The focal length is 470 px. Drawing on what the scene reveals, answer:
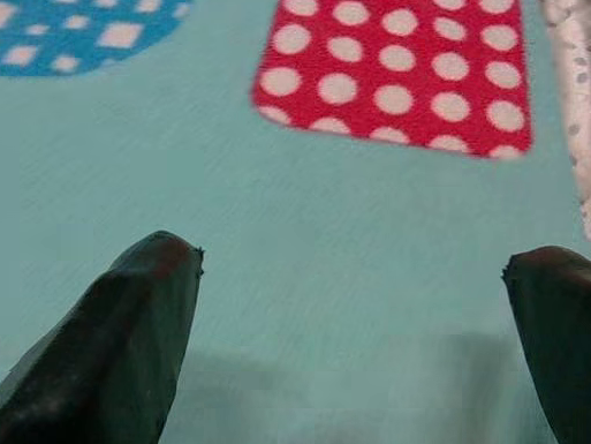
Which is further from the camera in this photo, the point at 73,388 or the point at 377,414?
the point at 377,414

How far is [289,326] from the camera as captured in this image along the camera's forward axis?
0.518ft

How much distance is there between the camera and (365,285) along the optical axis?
17.0 cm

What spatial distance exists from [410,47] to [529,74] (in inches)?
2.49

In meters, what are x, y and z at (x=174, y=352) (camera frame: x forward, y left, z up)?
(0.086, 0.022, -0.024)

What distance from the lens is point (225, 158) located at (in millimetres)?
199

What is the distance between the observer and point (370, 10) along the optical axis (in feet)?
0.851

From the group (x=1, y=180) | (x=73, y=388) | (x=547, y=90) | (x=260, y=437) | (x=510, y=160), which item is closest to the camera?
(x=73, y=388)

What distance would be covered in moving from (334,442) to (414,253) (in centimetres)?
7.6

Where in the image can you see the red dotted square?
(401,58)

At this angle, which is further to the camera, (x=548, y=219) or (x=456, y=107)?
(x=456, y=107)

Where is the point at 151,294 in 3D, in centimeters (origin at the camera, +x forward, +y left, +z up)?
(7.3, 2.2, -1.1)

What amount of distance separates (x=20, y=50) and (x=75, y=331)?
21.1cm

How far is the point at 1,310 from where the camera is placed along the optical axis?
156 millimetres

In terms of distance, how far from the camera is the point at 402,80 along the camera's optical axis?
23.3 cm

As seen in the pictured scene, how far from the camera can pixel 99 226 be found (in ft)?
0.583

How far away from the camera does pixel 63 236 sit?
174mm

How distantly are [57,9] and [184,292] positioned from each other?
21.7 cm
